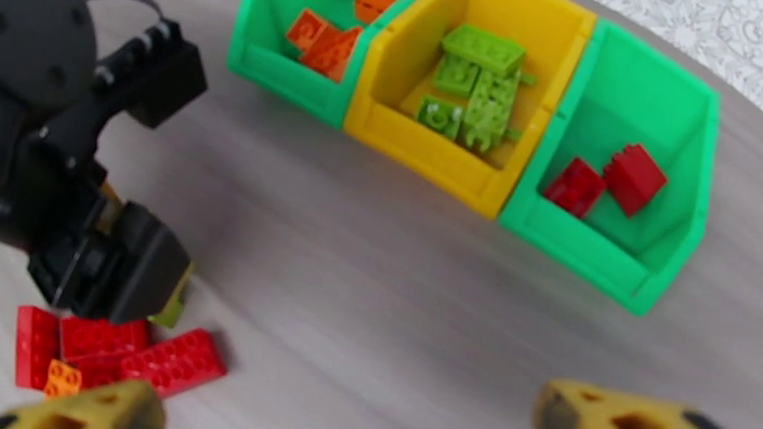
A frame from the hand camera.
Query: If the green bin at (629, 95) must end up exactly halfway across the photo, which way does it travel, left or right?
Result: left
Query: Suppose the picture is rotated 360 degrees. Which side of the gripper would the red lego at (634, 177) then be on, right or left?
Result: right
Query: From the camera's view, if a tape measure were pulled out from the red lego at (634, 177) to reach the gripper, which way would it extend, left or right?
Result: left
